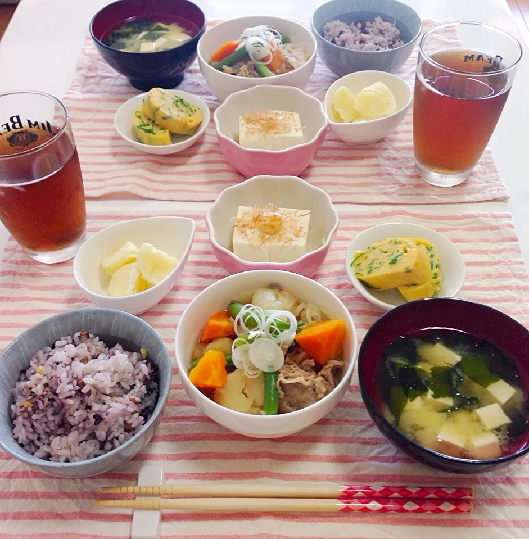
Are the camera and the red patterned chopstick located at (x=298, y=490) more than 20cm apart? Yes.
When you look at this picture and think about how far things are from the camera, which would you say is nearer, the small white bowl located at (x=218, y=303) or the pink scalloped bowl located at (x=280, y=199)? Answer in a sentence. Between the small white bowl located at (x=218, y=303) and the pink scalloped bowl located at (x=280, y=199), the one more in the foreground is the small white bowl.
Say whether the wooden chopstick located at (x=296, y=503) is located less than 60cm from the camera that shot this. Yes.
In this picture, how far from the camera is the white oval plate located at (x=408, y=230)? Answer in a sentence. The image puts the white oval plate located at (x=408, y=230) at a depth of 62.2cm.
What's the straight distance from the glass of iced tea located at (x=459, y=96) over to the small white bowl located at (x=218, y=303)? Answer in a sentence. The Euclidean distance from the glass of iced tea located at (x=459, y=96) to the small white bowl located at (x=218, y=303) measures 26.3cm.
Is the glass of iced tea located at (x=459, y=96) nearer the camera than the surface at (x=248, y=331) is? No.
